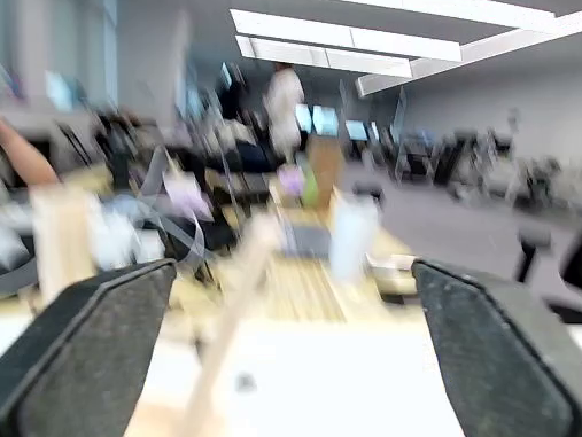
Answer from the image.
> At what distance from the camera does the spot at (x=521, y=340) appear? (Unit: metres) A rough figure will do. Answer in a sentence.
From the viewpoint of this photo, the spot at (x=521, y=340) is 0.06 m away.
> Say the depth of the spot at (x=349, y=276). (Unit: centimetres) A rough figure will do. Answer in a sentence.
Looking through the camera, the spot at (x=349, y=276) is about 73 cm away.
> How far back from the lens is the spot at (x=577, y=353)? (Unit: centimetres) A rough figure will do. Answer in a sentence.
The spot at (x=577, y=353) is at a depth of 5 cm.
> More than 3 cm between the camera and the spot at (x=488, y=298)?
Yes
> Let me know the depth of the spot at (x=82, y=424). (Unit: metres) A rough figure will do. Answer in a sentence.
Looking through the camera, the spot at (x=82, y=424) is about 0.06 m away.
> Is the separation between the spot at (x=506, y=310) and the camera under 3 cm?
No
